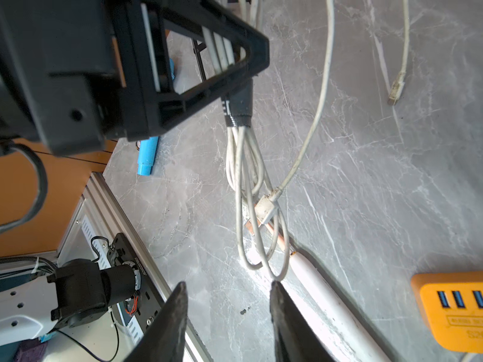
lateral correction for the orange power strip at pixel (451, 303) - Right.
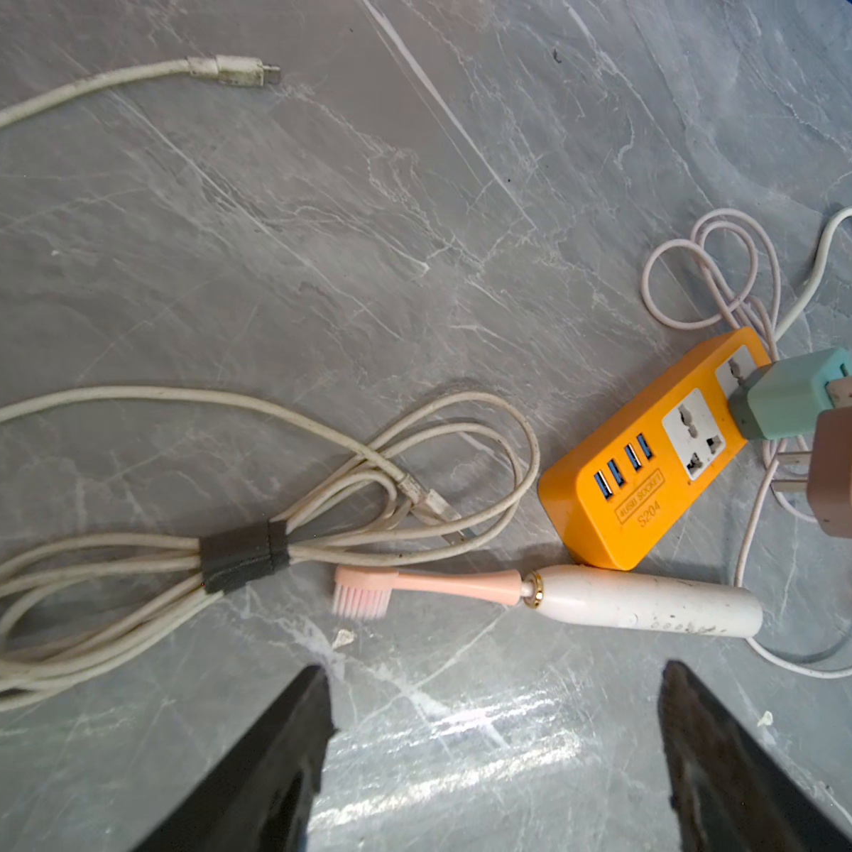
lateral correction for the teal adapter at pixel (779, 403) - Right.
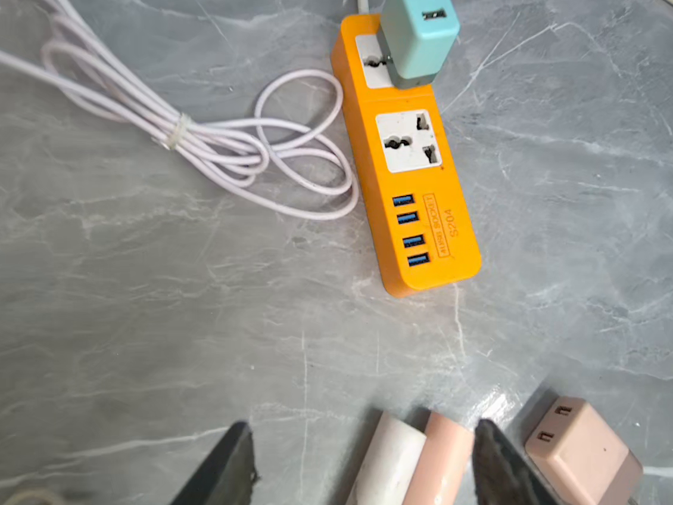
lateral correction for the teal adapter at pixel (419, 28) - Right.
